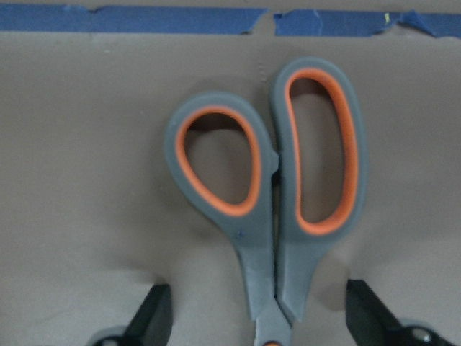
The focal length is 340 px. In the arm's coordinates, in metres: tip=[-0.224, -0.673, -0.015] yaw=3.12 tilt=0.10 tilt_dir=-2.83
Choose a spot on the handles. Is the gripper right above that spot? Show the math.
Handles: pixel (261, 274)
Where the gripper would land: (256, 293)
Gap right in the image ~ -0.001 m
Gap up in the image ~ 0.020 m
Image right, in the arm's axes = (cos(yaw), sin(yaw)) = (cos(3.12), sin(3.12)) = (-1.000, 0.022)
Image up, in the arm's axes = (-sin(yaw), cos(yaw)) = (-0.022, -1.000)
Move = gap right * image right + gap up * image up = -0.001 * (-1.000, 0.022) + 0.020 * (-0.022, -1.000) = (0.001, -0.020) m
New position = tip + move = (-0.224, -0.673) + (0.001, -0.020) = (-0.223, -0.693) m
Distance to move = sqrt(0.001**2 + (-0.020)**2) = 0.02002 m
Lined up (within 0.02 m)? 0.02002 >= 0.02, so no
